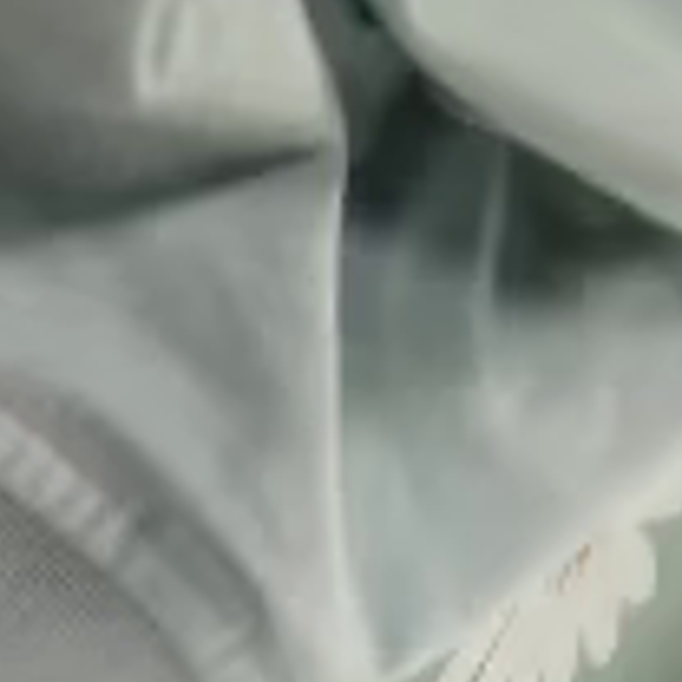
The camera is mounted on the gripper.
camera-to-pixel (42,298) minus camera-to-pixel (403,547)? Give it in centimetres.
-8.7
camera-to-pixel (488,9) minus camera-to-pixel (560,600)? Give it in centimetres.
-9.4
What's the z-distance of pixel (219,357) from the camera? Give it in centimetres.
22.0
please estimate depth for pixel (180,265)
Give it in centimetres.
20.8
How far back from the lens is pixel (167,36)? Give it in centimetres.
19.4
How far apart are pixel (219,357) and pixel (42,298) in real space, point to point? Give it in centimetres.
3.6
